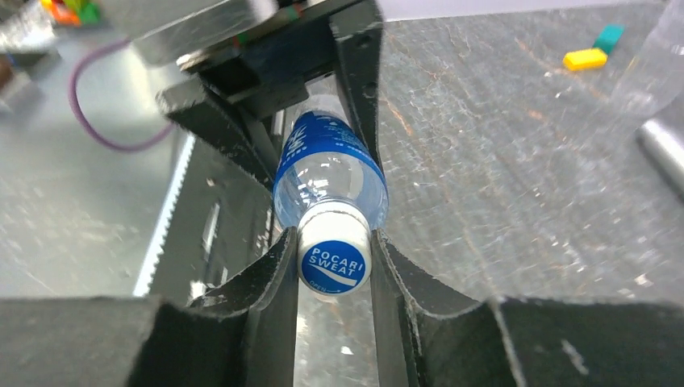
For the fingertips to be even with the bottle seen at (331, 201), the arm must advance 0.007 metres.
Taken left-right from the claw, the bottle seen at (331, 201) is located 0.002 metres left.
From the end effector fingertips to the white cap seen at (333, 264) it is 0.024 metres.
